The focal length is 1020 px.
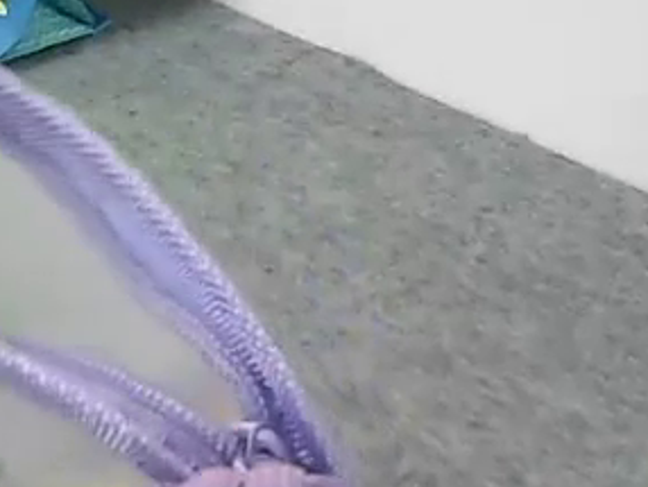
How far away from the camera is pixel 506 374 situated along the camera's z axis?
0.42 m

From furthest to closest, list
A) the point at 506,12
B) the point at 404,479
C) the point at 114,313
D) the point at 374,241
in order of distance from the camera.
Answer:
the point at 506,12, the point at 374,241, the point at 114,313, the point at 404,479

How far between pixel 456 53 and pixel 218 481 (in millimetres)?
473

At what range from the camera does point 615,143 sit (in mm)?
531

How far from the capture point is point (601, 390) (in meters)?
0.42

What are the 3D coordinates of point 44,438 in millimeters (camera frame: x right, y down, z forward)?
(-103, 71, 372)

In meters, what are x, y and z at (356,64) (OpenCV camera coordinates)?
(0.019, -0.103, 0.596)

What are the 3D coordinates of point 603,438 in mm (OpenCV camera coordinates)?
(110, 77, 398)

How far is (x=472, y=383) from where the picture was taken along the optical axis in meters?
0.41

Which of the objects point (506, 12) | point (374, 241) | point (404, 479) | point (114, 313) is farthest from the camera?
point (506, 12)

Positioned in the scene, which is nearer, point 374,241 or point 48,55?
point 374,241

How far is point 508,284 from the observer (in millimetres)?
463

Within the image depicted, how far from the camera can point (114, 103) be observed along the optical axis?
0.54 meters

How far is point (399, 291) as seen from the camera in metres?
0.45

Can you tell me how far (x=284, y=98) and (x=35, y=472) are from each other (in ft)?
0.88

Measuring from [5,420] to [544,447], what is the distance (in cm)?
20.5

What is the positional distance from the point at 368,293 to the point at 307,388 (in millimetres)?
64

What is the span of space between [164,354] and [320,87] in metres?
0.22

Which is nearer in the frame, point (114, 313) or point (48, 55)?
point (114, 313)

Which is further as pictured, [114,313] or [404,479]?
[114,313]

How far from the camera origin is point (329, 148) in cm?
53.1

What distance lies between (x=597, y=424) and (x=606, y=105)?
7.46 inches

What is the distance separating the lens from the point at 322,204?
1.623 feet
